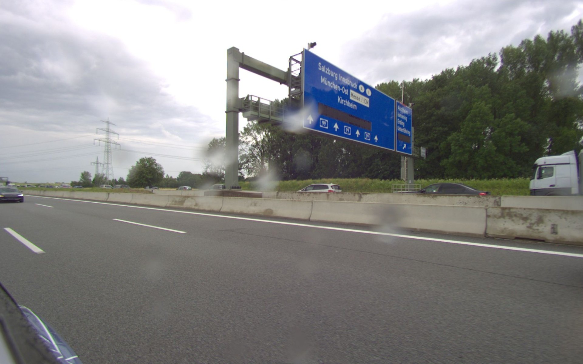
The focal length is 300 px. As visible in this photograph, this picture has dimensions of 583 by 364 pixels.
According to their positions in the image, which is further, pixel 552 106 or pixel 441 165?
pixel 552 106

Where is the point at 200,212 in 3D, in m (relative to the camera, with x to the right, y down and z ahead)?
(-4.79, 1.68, 16.77)

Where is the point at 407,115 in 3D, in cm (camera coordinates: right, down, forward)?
(1461, -769, 3672)

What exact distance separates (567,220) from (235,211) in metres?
12.9

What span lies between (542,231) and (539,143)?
8070cm

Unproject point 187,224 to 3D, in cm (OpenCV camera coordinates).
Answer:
(-384, 161, 1170)

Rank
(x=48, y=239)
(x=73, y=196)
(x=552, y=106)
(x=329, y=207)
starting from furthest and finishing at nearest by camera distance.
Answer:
(x=552, y=106) > (x=73, y=196) > (x=329, y=207) > (x=48, y=239)

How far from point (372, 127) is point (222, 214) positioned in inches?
772

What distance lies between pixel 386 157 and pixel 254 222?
235 ft

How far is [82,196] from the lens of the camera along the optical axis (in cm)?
3294

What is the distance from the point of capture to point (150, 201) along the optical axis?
72.2 feet

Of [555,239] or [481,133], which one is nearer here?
[555,239]

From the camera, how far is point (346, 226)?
10.7 m

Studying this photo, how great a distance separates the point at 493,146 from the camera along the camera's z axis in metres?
54.0

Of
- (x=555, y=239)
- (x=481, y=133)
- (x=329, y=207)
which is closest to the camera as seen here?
(x=555, y=239)

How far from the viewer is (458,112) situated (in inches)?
2485

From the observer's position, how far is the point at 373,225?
10.3 metres

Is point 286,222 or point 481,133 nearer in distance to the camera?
point 286,222

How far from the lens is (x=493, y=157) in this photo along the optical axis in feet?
183

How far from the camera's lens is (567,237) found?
13.7 ft

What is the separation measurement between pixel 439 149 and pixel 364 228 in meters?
63.0

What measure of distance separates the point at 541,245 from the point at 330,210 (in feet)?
24.8

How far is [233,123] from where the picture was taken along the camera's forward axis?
18956 mm
